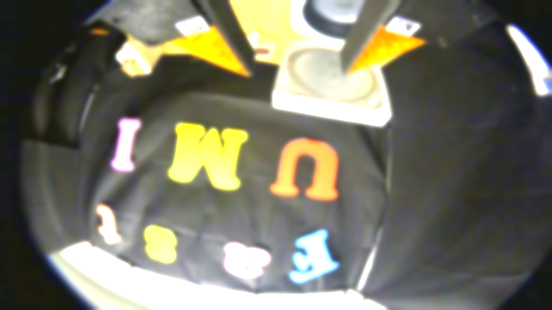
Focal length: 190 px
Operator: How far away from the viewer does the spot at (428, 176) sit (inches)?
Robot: around 23.6 in
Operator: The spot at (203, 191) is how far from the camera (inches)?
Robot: around 30.8 in
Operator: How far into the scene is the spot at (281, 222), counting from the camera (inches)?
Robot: around 31.4 in
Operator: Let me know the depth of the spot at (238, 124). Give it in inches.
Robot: around 32.0 in
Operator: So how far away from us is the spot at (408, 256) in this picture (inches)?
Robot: around 22.4 in
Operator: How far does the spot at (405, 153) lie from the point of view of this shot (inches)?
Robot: around 28.8 in
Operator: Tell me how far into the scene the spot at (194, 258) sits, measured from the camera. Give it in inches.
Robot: around 28.6 in
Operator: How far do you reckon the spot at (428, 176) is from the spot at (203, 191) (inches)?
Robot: around 39.1 in
